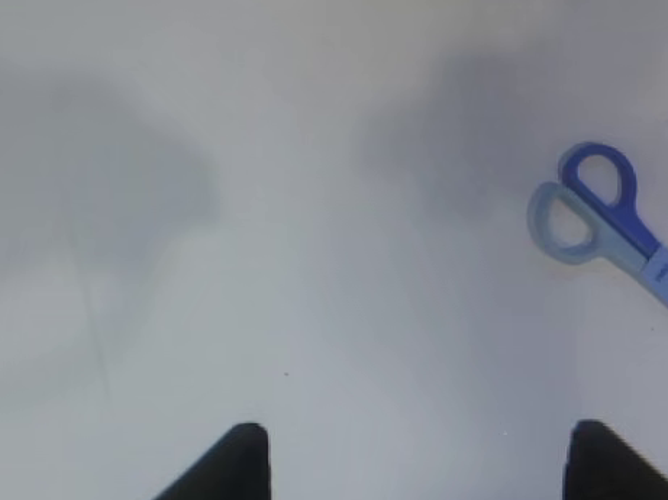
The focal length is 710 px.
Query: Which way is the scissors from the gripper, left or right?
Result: right
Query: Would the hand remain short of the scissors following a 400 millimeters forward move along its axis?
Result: no
